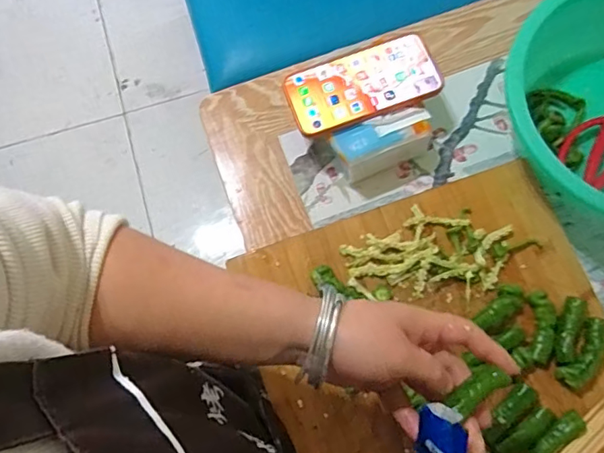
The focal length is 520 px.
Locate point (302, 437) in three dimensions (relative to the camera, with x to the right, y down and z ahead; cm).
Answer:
(0.0, 20.3, 49.9)

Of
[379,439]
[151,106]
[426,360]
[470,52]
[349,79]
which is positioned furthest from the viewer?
[151,106]

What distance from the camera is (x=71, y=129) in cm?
146.1

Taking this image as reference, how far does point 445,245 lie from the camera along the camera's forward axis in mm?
541

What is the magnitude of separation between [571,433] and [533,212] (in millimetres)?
216

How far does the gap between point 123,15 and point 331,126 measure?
1.244 meters

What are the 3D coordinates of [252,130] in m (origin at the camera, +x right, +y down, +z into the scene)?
(-0.059, -0.115, 0.622)

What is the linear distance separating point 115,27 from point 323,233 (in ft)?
4.203

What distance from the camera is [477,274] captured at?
20.88 inches

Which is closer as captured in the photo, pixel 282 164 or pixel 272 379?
pixel 272 379

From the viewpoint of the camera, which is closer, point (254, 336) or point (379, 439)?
point (254, 336)

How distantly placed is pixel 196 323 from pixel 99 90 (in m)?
1.333

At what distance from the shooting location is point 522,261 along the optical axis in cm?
53.6

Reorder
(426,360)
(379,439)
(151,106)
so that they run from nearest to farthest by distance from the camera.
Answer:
(426,360) < (379,439) < (151,106)

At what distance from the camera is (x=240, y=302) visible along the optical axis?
335 millimetres

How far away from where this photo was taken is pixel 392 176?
59.7cm

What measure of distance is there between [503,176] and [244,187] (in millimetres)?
283

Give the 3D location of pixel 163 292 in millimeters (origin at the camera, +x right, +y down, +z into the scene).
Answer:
(-88, 42, 329)

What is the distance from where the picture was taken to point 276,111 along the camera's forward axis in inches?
24.61

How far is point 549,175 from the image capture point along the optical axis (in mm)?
522

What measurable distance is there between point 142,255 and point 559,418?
16.13 inches

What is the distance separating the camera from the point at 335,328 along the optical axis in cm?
32.4
